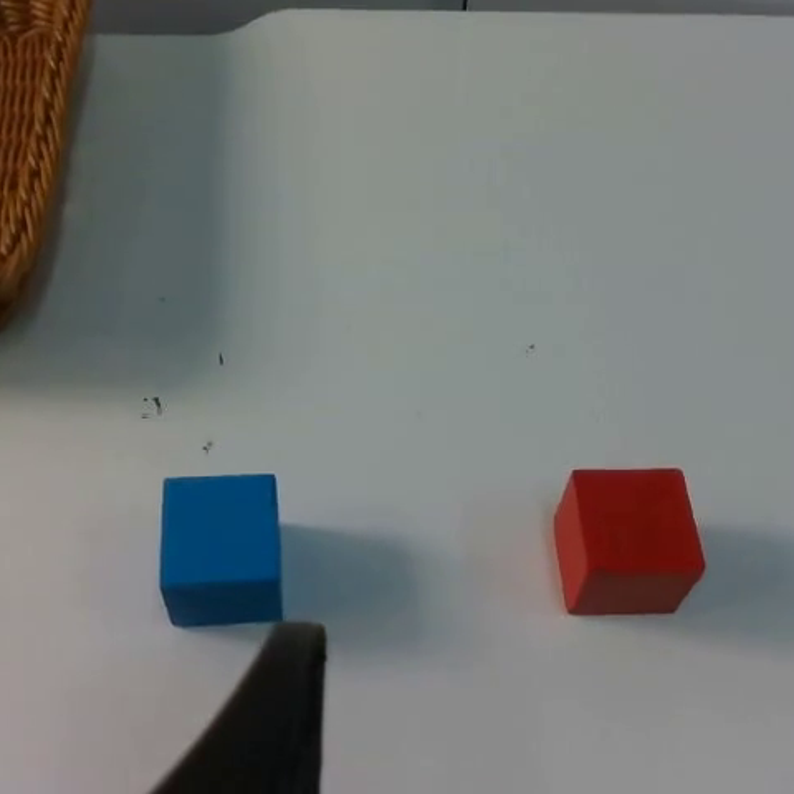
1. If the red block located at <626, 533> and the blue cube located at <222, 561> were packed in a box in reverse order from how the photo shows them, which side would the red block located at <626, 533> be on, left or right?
Left.
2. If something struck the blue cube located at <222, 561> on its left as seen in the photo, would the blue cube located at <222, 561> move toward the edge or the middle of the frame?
The middle.
